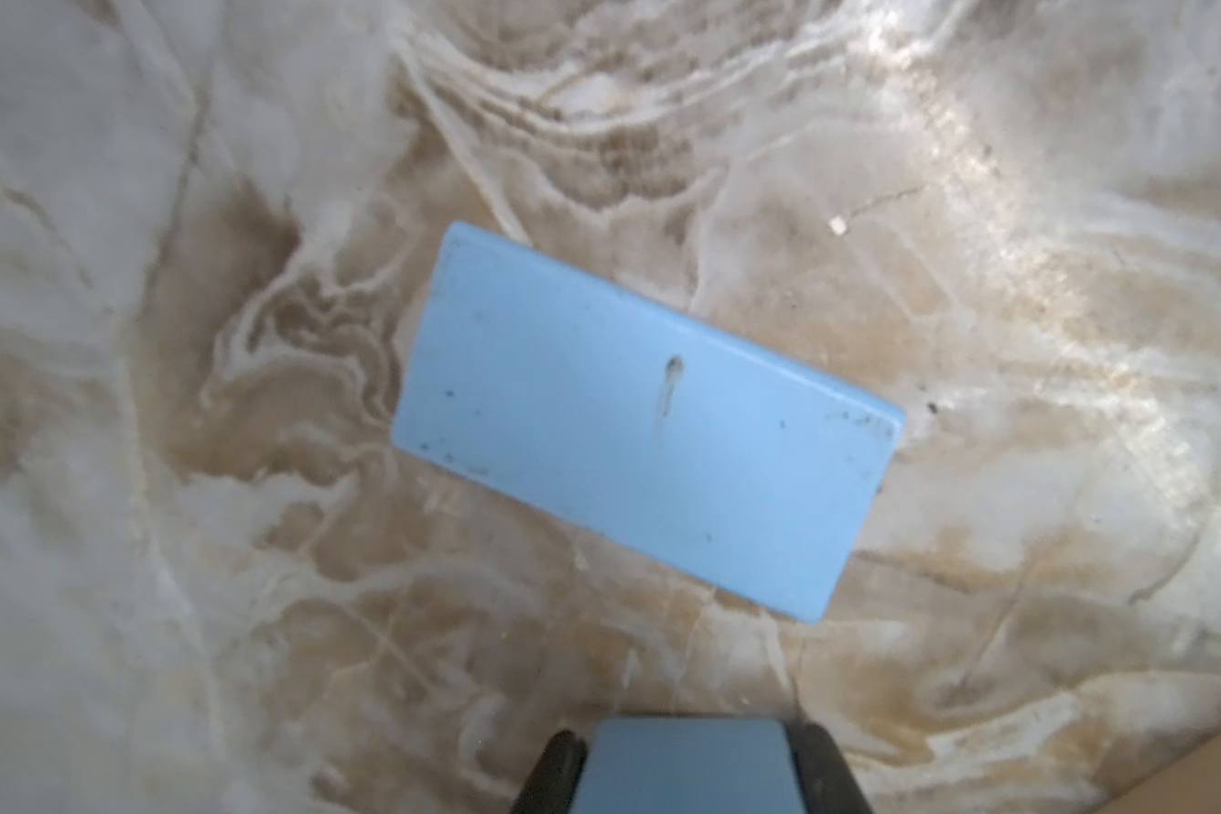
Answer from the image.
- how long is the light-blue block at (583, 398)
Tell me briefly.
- Around 59 millimetres long.
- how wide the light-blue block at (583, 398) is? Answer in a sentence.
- It measures about 28 millimetres.
